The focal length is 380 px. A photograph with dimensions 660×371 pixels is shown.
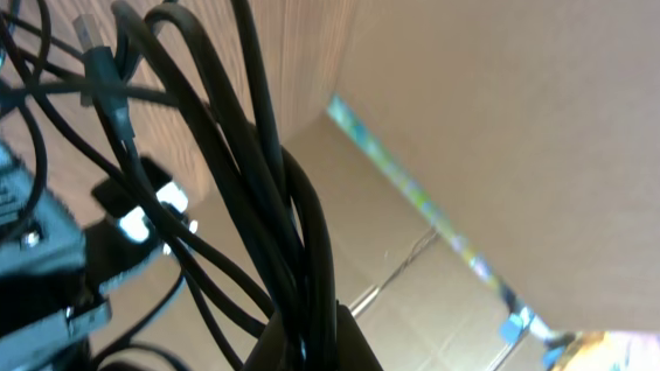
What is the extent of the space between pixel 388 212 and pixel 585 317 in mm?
458

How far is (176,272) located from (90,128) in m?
0.489

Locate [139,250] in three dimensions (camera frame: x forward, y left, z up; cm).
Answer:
(21.5, 11.0, -3.7)

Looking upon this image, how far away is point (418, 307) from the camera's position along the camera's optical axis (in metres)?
0.904

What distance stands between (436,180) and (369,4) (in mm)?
404

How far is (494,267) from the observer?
2.946ft

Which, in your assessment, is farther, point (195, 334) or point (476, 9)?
point (195, 334)

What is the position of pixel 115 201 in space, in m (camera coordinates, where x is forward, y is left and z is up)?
(0.220, 0.127, -0.009)

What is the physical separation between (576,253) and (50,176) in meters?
0.811

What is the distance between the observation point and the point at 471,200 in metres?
0.806

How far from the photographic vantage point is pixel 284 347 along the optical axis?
0.230 ft

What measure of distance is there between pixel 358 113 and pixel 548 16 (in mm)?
549

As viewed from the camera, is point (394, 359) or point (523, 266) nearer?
point (523, 266)

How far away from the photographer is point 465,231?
2.960 ft

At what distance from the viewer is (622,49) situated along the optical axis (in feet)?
1.357

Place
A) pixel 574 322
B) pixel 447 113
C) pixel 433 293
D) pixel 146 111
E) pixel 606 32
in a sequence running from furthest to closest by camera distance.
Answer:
pixel 433 293
pixel 574 322
pixel 447 113
pixel 146 111
pixel 606 32

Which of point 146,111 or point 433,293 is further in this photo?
point 433,293

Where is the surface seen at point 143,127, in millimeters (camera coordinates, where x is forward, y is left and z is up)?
(528, 264, 82)

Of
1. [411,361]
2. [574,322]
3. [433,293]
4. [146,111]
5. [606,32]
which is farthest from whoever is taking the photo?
[433,293]

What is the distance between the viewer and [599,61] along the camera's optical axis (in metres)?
0.438

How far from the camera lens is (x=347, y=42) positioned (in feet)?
2.588

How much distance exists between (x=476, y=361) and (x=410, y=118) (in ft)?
1.894

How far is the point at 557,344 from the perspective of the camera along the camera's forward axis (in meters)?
0.892
